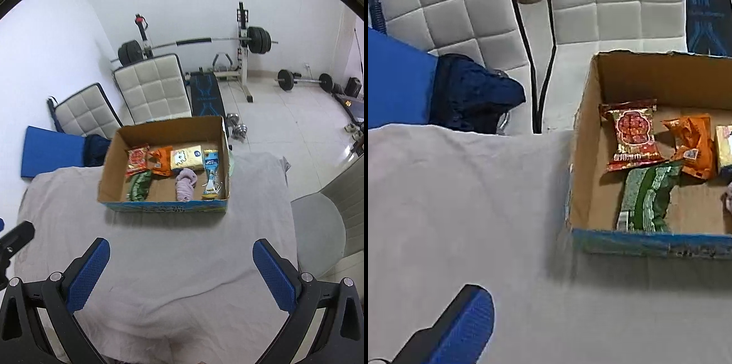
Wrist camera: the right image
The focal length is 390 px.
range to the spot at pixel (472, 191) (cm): 58
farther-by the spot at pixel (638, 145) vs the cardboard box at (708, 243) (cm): 14
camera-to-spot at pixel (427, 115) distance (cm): 102
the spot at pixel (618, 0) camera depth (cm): 102
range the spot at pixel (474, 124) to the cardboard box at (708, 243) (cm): 76
